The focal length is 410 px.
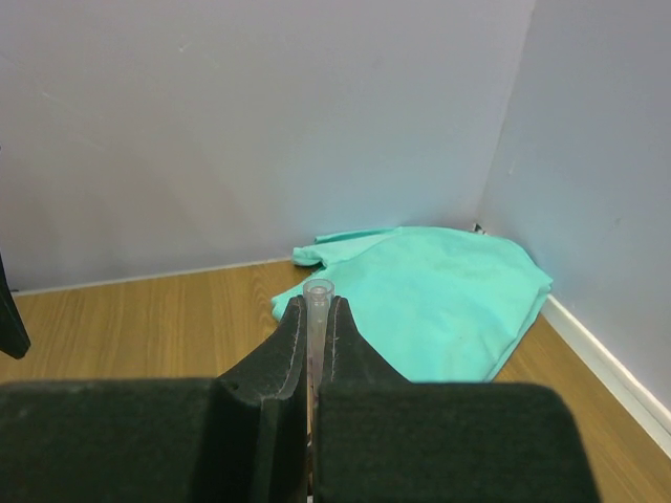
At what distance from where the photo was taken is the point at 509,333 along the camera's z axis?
0.441 metres

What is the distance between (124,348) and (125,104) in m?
0.255

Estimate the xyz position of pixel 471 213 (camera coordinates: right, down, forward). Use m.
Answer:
(0.212, -0.065, 0.656)

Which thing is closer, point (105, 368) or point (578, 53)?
point (105, 368)

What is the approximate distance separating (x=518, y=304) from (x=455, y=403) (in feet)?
1.567

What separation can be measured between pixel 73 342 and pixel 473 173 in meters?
0.554

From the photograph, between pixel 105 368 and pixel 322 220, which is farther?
pixel 322 220

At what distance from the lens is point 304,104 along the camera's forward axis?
481 mm

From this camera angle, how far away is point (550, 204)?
50.9cm

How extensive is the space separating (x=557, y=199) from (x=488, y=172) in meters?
0.137

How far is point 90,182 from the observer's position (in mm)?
468

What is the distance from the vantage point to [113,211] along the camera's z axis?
0.495m

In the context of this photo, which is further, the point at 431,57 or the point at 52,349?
the point at 431,57

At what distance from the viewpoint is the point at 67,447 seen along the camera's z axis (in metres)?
0.031

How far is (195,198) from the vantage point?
0.513 metres

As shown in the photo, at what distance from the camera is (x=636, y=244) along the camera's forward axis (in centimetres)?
40.6

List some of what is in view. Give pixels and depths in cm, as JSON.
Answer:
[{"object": "thin pen", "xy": [317, 288], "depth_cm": 14.0}]

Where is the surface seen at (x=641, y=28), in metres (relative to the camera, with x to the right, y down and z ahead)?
(0.277, -0.206, 0.373)
